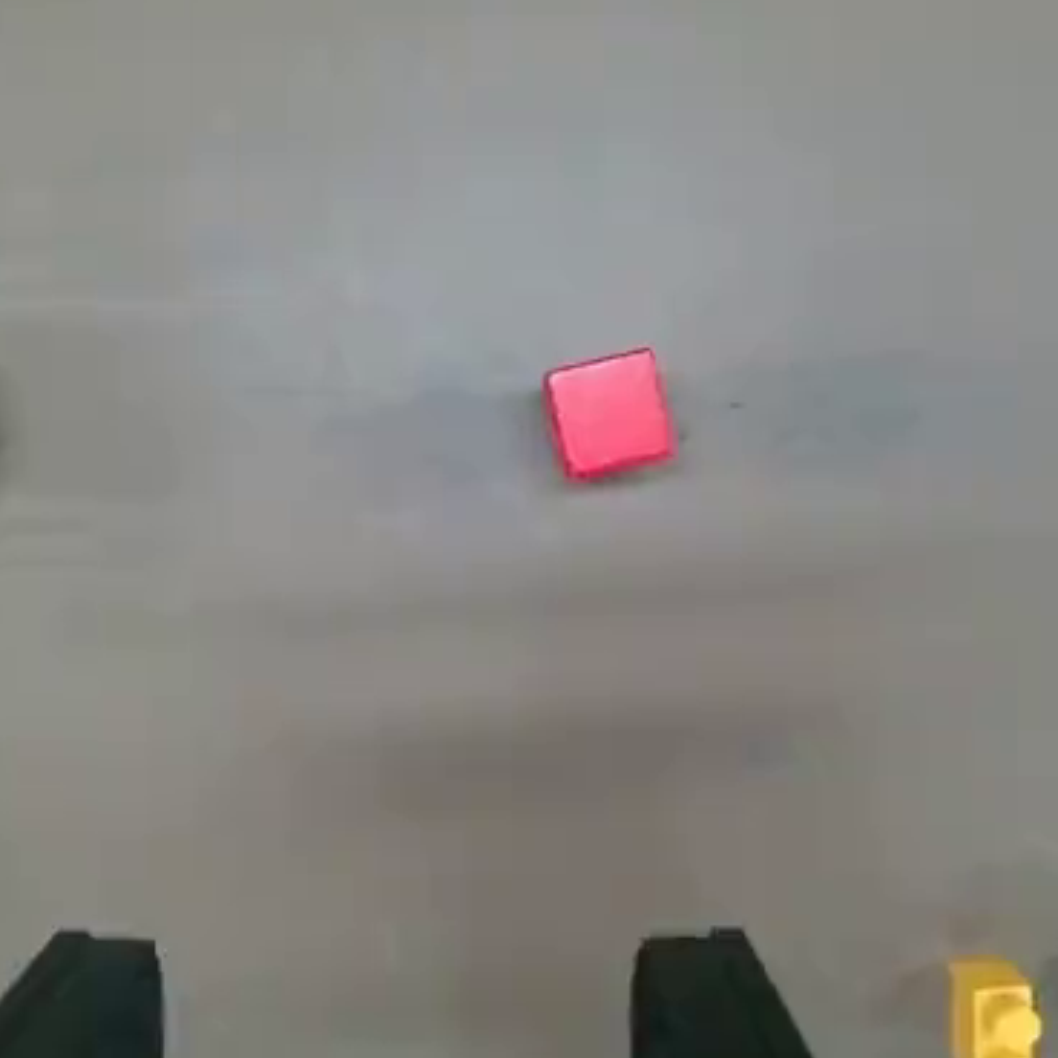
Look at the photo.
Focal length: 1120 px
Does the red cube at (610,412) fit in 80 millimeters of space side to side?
Yes.

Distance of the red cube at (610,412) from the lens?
About 0.490 meters from the camera.

